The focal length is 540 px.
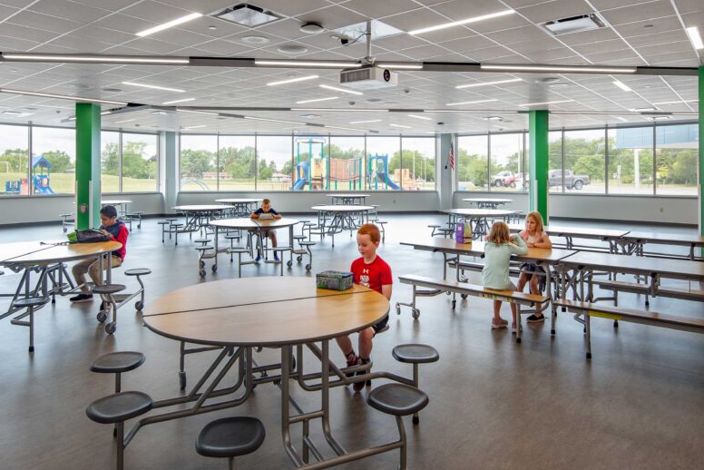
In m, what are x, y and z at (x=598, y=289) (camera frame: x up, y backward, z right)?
(-0.77, -7.64, 3.42)

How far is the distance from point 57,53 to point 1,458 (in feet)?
20.6

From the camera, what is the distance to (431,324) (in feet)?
18.9

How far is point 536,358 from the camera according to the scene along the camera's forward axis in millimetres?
4647

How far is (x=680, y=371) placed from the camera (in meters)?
4.33

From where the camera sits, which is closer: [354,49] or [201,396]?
[201,396]

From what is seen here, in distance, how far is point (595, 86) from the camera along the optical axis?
10302 millimetres

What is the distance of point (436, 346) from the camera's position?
4.98m

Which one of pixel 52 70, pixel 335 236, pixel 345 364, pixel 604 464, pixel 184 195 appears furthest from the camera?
pixel 184 195

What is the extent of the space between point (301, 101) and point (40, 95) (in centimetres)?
537

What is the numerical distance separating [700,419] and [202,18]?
578 cm

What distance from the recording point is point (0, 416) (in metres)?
3.32

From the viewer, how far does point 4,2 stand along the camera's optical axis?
17.4 ft

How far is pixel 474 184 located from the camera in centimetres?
2110

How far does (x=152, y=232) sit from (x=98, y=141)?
11.4ft

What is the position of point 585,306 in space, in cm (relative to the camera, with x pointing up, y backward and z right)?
(-64, -489, 208)

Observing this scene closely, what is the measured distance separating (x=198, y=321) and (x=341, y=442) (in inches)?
42.8

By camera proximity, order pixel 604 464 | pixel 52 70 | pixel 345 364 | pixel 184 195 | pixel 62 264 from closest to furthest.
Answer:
pixel 604 464, pixel 345 364, pixel 62 264, pixel 52 70, pixel 184 195

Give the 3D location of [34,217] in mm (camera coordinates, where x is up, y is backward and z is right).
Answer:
(542, -16181, -9754)

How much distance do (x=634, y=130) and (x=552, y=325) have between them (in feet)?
48.3

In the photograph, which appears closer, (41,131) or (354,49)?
(354,49)

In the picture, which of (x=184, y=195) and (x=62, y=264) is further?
(x=184, y=195)

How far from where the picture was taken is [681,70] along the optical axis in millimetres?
8531
